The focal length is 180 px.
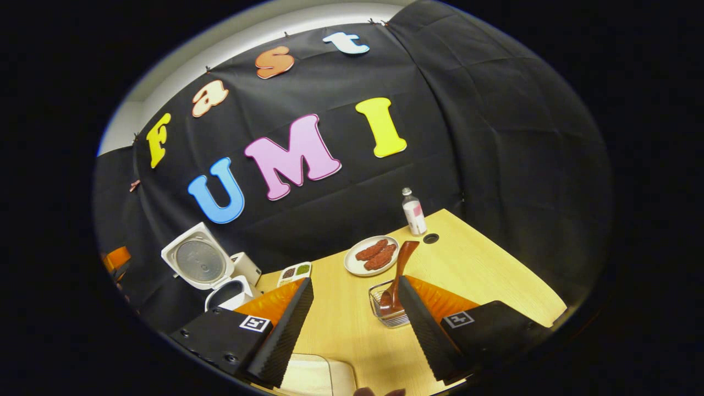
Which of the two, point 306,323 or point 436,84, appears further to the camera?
point 436,84

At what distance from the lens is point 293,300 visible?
9.8cm

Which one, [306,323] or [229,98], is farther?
[229,98]

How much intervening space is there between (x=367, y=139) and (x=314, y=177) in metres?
0.291

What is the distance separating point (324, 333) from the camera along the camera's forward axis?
0.341 m

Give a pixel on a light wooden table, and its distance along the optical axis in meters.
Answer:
[483, 264], 0.339 meters

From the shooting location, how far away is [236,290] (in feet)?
1.395

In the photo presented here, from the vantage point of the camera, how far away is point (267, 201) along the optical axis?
722 mm

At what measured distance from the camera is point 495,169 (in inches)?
24.15

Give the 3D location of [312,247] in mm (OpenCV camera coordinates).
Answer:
(-200, 248, 807)

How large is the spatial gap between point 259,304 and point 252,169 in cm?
74.5

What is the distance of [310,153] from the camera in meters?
0.699

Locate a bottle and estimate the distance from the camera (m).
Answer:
(412,212), 0.553 m

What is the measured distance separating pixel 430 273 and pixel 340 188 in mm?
520

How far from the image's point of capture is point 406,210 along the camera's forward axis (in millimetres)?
568

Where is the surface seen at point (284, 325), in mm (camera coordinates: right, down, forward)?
(-37, 75, 67)

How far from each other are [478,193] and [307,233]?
0.889 m

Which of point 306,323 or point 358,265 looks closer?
point 306,323

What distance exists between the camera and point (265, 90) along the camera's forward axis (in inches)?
22.98
